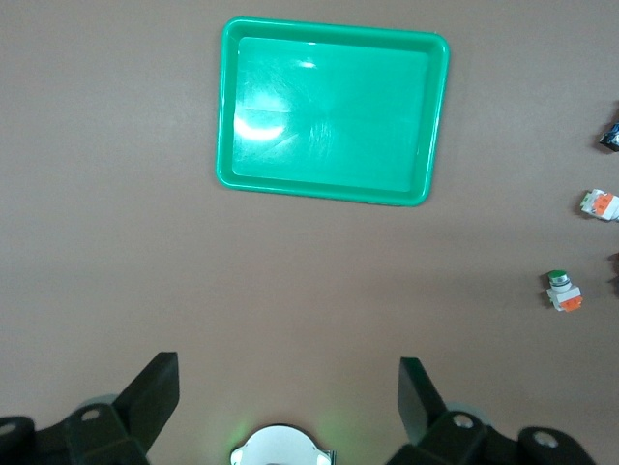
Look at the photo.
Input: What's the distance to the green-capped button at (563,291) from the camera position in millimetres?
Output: roughly 601 millimetres
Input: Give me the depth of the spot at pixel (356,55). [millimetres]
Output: roughly 571 millimetres
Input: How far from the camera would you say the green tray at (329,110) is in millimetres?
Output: roughly 589 millimetres
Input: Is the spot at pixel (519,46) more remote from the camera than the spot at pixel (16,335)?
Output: nope
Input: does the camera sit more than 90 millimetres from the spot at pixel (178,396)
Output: yep
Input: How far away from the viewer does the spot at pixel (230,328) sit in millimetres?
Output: roughly 666 millimetres
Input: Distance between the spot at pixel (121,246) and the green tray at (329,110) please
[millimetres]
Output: roughly 420 millimetres
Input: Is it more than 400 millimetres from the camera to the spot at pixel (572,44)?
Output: yep
